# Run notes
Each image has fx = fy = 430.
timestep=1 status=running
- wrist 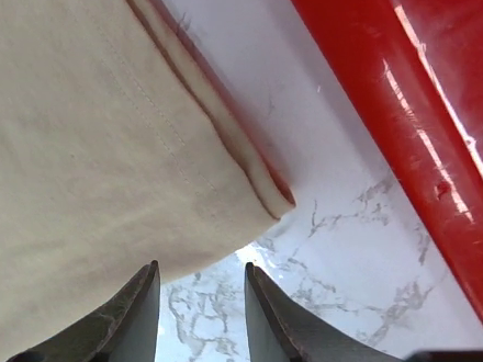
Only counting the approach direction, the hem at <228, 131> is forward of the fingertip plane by five centimetres.
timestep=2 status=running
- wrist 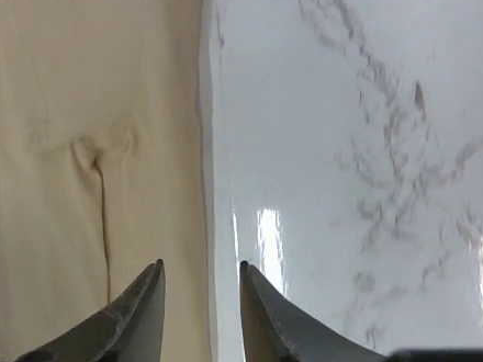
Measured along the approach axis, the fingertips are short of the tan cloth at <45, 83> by twenty-two centimetres.
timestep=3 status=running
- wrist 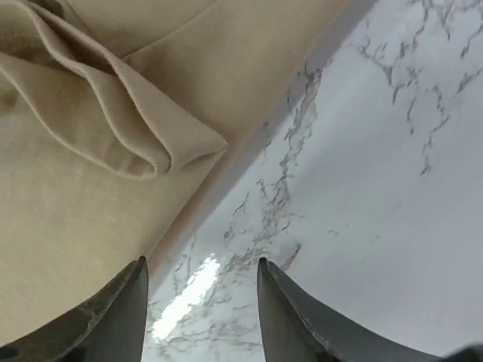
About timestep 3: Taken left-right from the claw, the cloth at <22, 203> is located six centimetres to the left.
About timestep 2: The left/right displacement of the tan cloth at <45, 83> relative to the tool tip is twelve centimetres to the left.
